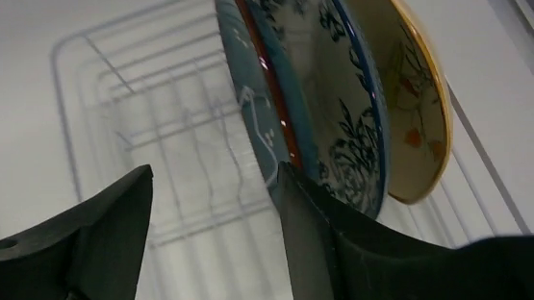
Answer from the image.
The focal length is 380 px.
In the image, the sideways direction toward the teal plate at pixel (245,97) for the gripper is right.
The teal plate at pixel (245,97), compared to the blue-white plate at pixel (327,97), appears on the left side in the image.
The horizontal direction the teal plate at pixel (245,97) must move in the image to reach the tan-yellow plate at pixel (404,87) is right.
